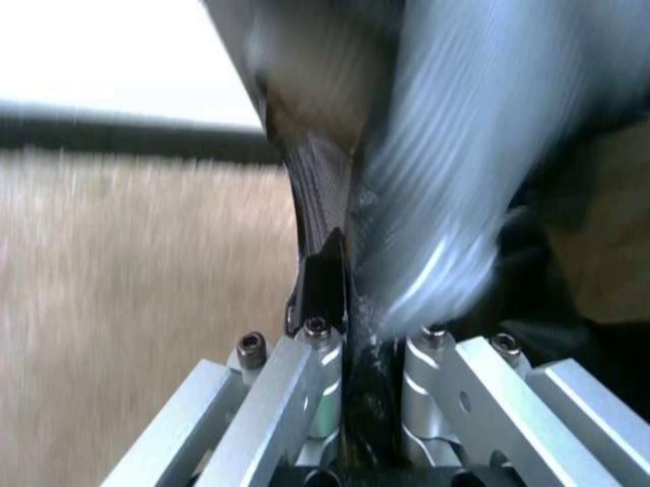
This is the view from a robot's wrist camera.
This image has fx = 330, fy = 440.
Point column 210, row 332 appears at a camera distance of 34.6 cm.
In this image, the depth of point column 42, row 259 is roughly 32.7 cm.
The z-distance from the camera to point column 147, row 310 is 33.4 cm.
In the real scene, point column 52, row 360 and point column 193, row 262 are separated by 14.1 cm, point to point.
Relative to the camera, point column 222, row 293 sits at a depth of 36.9 cm.
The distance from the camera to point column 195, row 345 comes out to 33.6 cm.
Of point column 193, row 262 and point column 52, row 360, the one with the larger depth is point column 193, row 262.
